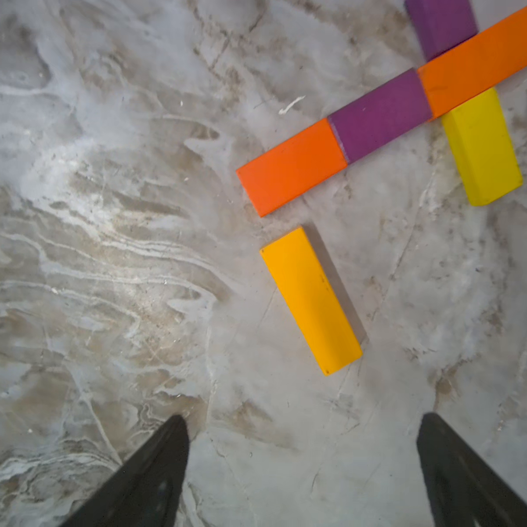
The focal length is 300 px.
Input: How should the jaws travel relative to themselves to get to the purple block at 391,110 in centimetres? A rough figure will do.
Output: 5 cm to the right; 8 cm up; 13 cm forward
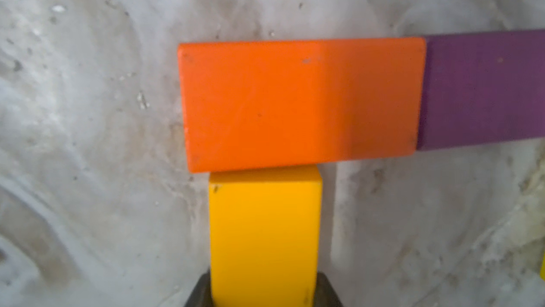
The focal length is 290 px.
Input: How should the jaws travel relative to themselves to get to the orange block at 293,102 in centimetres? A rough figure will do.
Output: 1 cm to the right; 6 cm up; 0 cm forward
